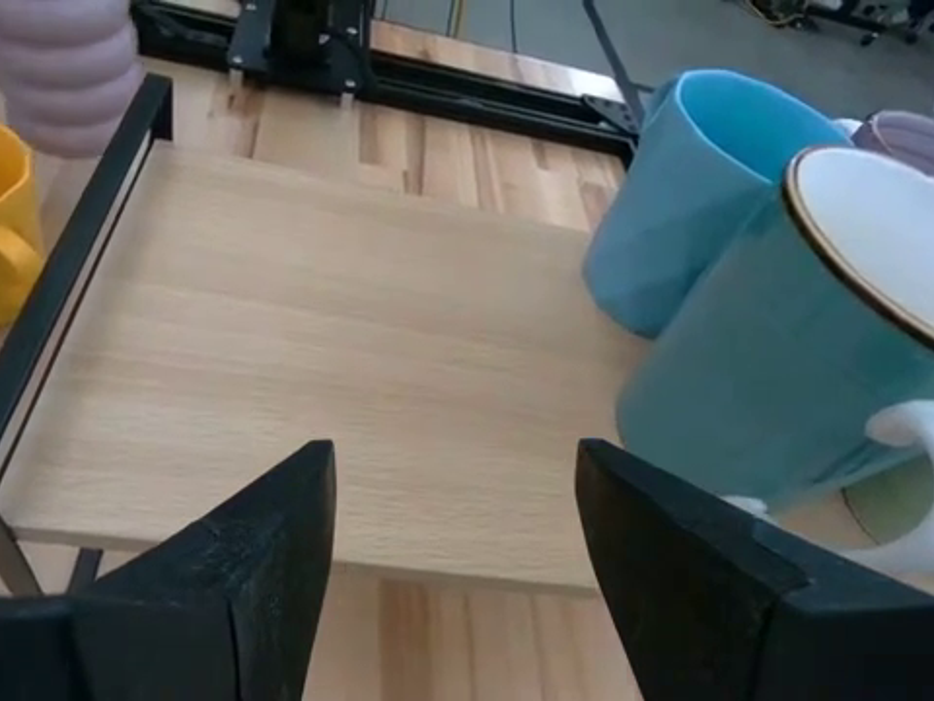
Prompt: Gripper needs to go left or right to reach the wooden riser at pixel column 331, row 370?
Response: Left

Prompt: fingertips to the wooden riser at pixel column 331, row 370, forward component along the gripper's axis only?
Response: 138 mm

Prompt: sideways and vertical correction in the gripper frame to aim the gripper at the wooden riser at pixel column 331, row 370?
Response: 39 mm to the left, 39 mm down

